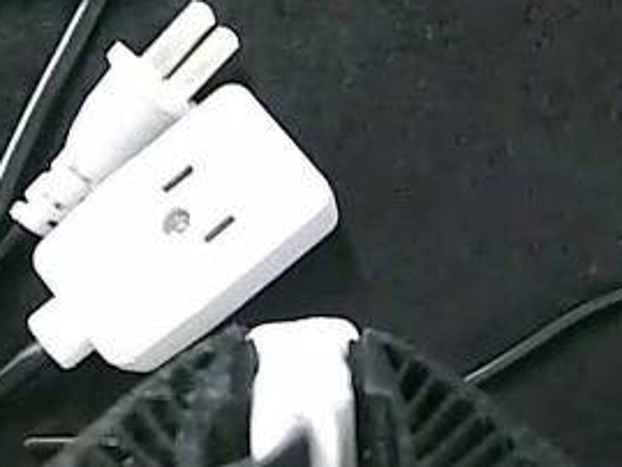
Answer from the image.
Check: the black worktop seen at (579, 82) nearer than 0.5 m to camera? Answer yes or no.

Yes.

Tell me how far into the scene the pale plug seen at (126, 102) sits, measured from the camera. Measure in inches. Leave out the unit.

7.5

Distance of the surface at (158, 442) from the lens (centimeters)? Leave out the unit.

11.0

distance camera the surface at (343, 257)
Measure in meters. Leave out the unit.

0.198

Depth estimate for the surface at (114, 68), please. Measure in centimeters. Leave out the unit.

19.1

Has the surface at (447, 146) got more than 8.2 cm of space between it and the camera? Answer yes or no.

Yes.

